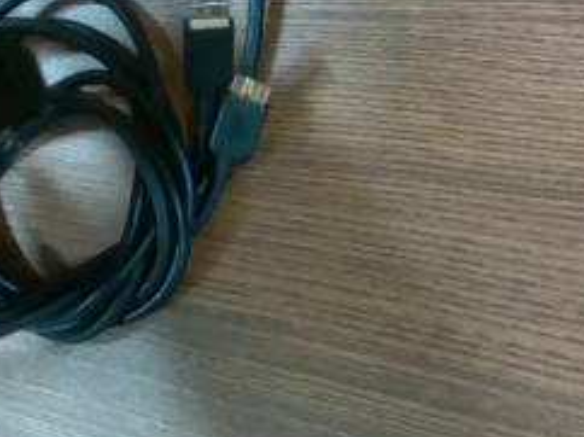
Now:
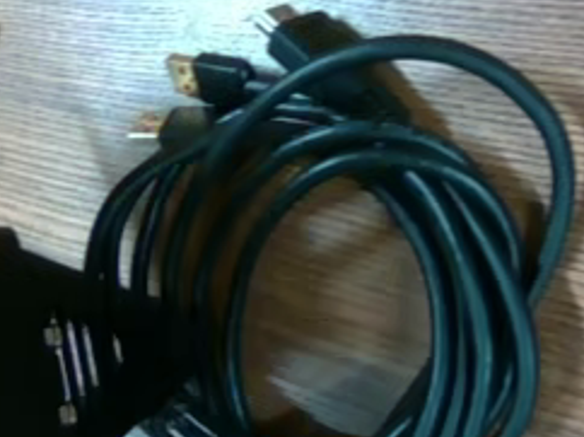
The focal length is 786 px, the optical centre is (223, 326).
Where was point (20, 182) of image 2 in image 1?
out of view
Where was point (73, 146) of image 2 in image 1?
out of view
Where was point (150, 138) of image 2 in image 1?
out of view
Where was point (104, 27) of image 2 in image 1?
out of view
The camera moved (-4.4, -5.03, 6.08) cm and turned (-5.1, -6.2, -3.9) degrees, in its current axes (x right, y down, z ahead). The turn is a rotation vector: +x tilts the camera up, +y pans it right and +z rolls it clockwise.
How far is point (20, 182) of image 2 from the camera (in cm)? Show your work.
In image 1: out of view, so can't triangulate
Depth ≈ 29.6 cm
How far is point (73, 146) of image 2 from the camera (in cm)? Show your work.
In image 1: out of view, so can't triangulate
Depth ≈ 28.0 cm
